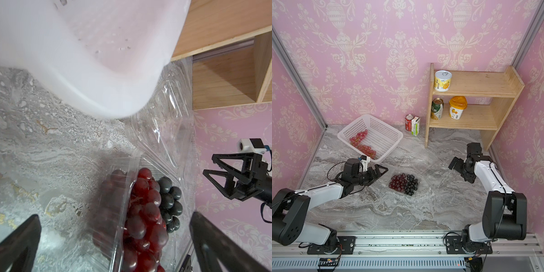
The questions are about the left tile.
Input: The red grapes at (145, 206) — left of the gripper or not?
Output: no
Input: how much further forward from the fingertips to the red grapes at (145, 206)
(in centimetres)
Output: 4.1 cm
